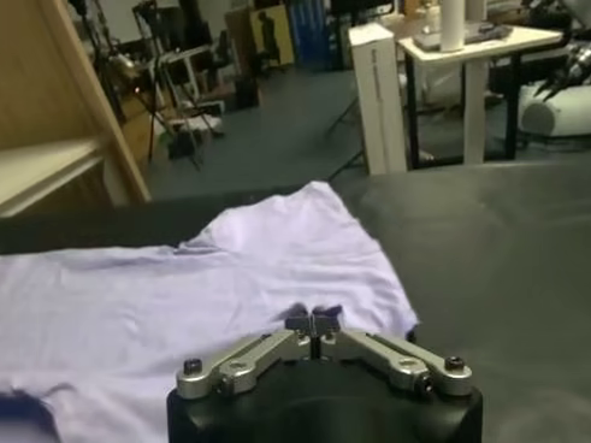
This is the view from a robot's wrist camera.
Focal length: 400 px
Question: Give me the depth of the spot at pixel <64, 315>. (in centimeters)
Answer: 38.6 centimeters.

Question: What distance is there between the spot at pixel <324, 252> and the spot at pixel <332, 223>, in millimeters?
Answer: 55 millimeters.

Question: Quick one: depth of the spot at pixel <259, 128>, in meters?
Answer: 4.137 meters.

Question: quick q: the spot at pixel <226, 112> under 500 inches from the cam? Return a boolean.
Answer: True

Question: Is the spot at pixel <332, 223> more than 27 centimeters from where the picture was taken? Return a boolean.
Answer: True

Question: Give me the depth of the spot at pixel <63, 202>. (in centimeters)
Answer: 141.1 centimeters.

